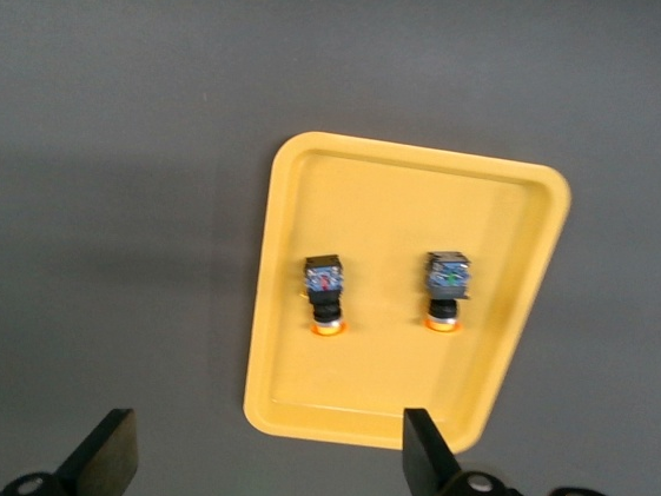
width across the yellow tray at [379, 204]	264 mm
